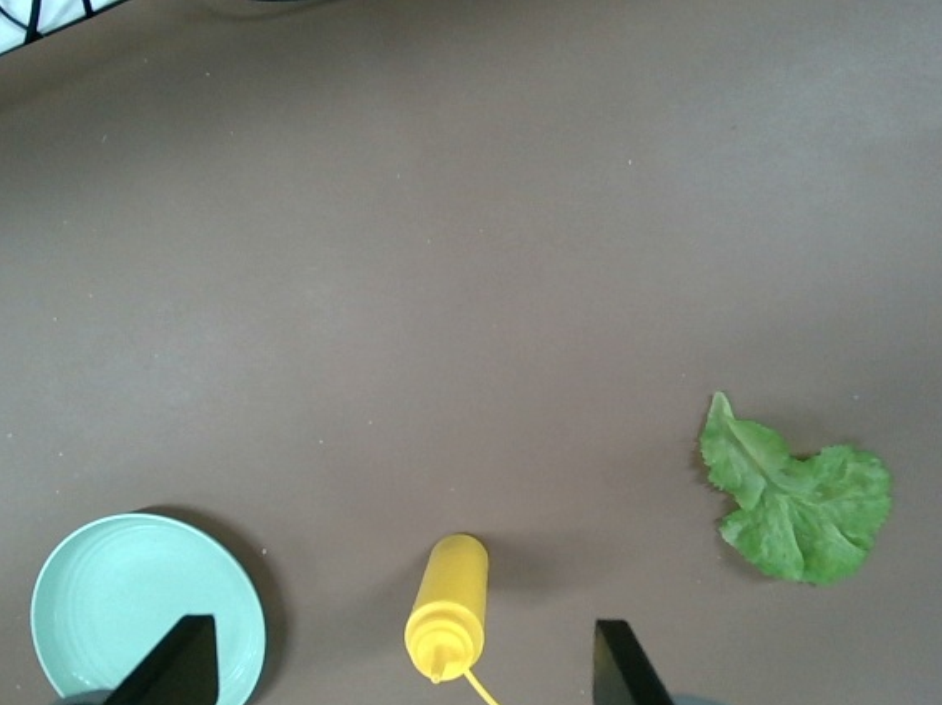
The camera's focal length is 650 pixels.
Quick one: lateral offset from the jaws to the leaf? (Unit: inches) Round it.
11 right

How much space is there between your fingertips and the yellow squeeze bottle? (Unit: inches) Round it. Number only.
9

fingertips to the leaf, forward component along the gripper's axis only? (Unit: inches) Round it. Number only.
12

